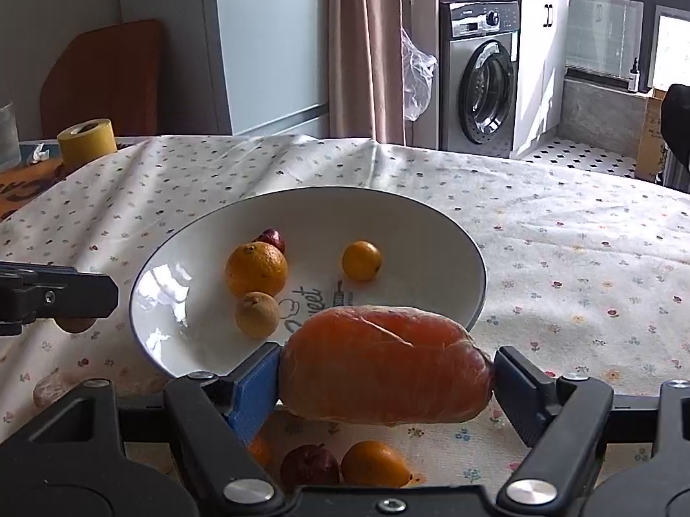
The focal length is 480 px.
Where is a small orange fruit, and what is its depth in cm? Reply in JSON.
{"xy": [376, 462], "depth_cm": 18.3}
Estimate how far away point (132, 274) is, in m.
0.327
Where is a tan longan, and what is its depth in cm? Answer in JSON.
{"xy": [256, 314], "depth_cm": 25.5}
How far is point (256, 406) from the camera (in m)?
0.107
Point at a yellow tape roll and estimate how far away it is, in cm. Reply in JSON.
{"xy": [87, 139], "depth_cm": 50.9}
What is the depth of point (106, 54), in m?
1.034
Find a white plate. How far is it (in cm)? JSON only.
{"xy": [442, 238], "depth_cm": 30.7}
